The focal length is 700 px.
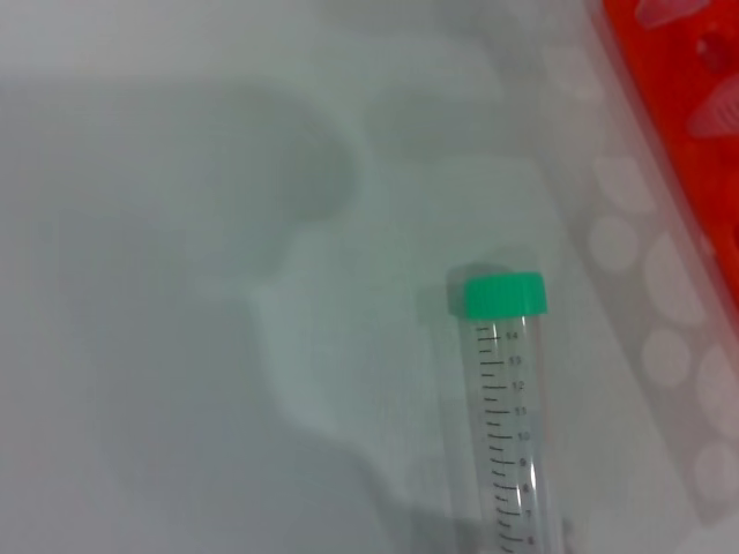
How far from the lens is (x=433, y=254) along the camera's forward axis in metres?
0.18

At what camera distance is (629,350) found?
192 millimetres

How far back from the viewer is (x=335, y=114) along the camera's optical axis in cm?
17.7

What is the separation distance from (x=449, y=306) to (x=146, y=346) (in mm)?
74

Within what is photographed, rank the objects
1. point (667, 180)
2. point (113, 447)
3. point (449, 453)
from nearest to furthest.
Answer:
point (113, 447) < point (449, 453) < point (667, 180)

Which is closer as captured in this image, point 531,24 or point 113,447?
point 113,447

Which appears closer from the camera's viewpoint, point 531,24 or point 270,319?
point 270,319

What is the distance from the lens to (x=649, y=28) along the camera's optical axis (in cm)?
19.2

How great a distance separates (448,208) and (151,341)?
8.1cm

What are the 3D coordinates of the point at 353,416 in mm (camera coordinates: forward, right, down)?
(168, -2, 33)

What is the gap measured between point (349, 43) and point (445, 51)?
0.086 feet

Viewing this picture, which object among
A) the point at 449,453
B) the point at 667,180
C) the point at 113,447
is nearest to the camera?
the point at 113,447

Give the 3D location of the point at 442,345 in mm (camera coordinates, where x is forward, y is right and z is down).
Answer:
(176, 20, 16)

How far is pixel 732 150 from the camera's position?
0.20 metres

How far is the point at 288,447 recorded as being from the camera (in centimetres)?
16.3

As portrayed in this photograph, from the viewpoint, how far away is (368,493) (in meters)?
0.17

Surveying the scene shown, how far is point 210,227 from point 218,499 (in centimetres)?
6.1

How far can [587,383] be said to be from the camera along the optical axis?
7.37 inches

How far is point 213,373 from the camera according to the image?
16.0 centimetres

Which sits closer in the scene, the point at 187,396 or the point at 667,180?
the point at 187,396

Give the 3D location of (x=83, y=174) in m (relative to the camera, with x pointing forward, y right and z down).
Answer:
(0.157, -0.062, -0.023)

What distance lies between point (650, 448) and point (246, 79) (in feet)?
0.47
